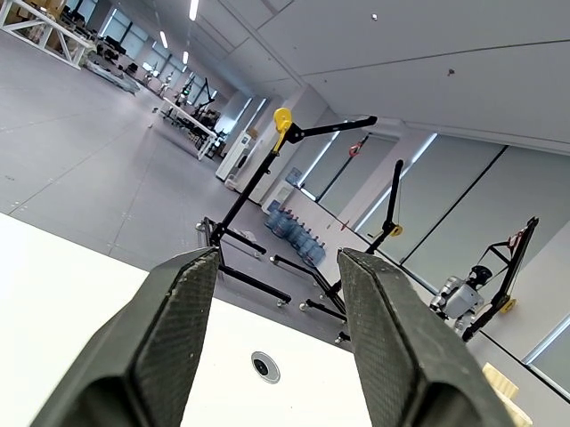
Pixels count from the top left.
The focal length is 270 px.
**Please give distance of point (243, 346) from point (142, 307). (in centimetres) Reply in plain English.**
A straight line from point (243, 346) to point (142, 307) would be 42.6 cm long.

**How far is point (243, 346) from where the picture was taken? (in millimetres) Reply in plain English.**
The depth of point (243, 346) is 451 mm.

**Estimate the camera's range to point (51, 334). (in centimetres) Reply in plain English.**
From the viewpoint of this photo, point (51, 334) is 27.3 cm away.

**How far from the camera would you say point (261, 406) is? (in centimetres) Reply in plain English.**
Point (261, 406) is at a depth of 36.9 cm.

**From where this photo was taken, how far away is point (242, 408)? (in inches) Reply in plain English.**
From where the picture was taken, point (242, 408) is about 13.7 in away.

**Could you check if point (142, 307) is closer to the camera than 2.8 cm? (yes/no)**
no

